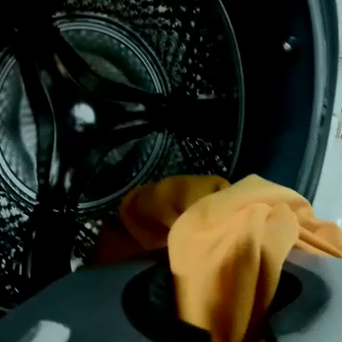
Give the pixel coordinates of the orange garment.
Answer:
(237, 243)

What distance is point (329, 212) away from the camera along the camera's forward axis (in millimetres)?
680

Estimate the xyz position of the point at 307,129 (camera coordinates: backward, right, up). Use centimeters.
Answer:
(-9.5, 12.1, 4.0)

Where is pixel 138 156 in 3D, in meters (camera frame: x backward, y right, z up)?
(-0.506, -0.107, 0.048)

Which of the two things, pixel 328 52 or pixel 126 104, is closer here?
pixel 328 52

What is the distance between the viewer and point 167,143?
20.53 inches

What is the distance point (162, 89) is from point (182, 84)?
0.352ft

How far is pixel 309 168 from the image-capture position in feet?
0.361

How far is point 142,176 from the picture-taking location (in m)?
0.509

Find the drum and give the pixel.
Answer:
(89, 107)

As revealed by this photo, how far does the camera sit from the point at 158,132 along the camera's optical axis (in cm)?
51.1

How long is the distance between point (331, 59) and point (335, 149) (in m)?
3.070

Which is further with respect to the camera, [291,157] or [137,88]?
[137,88]

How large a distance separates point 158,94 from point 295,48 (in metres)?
0.434

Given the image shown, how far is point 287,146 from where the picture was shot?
0.115 meters

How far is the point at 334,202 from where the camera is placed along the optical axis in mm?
730

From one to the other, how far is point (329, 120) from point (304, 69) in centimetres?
10.4

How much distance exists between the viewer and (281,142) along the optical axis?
0.120m
